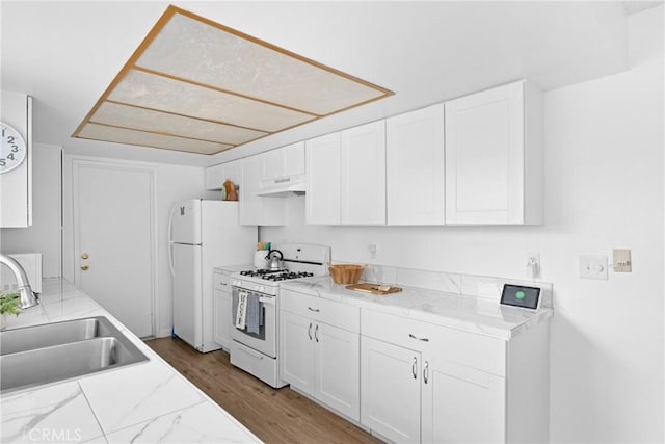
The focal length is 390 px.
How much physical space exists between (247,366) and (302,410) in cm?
87

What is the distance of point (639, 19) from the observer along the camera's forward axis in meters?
1.89

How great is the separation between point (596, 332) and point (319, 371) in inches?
70.7

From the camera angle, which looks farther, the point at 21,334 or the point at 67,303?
the point at 67,303

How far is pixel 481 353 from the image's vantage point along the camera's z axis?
1.97 metres

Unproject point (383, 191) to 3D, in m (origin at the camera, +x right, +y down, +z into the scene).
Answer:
(0.37, -0.22, 2.82)

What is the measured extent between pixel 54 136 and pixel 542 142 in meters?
3.73

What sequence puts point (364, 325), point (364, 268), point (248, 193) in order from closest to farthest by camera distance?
point (364, 325) → point (364, 268) → point (248, 193)

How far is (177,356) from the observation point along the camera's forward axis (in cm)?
404

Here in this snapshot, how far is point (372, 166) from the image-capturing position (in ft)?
9.53

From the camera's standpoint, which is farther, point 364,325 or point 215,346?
point 215,346

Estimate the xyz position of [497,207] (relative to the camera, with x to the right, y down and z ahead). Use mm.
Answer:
(931, -82, 2189)

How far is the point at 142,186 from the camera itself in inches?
179

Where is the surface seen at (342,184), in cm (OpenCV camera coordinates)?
(8, -30, 314)

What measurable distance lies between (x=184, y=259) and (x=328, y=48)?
132 inches

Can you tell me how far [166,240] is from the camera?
4711 mm

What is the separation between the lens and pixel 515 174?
2.12m

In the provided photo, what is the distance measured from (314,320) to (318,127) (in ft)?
4.91

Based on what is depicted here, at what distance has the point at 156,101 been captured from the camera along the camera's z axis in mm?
2391

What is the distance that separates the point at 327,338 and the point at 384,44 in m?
1.99

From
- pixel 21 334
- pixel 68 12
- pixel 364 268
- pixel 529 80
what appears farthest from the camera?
pixel 364 268

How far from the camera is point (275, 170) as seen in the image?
12.5ft

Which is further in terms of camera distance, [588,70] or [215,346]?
[215,346]
